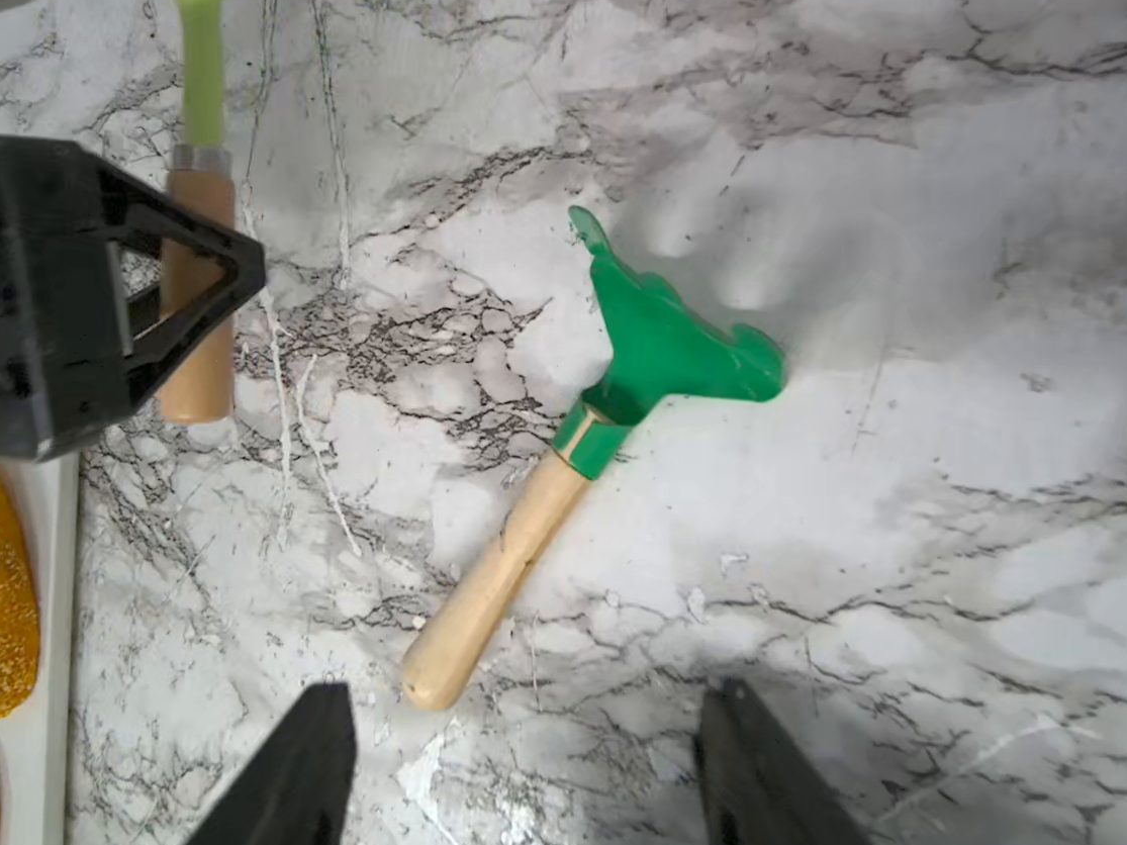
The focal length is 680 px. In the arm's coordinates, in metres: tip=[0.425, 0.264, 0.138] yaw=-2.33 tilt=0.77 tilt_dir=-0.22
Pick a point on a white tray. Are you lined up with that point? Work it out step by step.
White tray: at (52, 592)
Where the gripper would land if it went straight down: (712, 592)
Offset right in the image ≈ -0.319 m
Offset up in the image ≈ -0.024 m
Image right, in the arm's axes = (cos(yaw), sin(yaw)) = (cos(-2.33), sin(-2.33)) = (-0.688, -0.725)
Image up, in the arm's axes = (-sin(yaw), cos(yaw)) = (0.725, -0.688)
Move = offset right × image right + offset up × image up = -0.319 × (-0.688, -0.725) + (-0.024) × (0.725, -0.688) = (0.202, 0.248) m
New position = tip + move = (0.425, 0.264) + (0.202, 0.248) = (0.627, 0.512) m
Length of the move = √(0.202² + 0.248²) = 0.320 m
Lined up (within 0.02 m)? 0.320 ≥ 0.02, so no
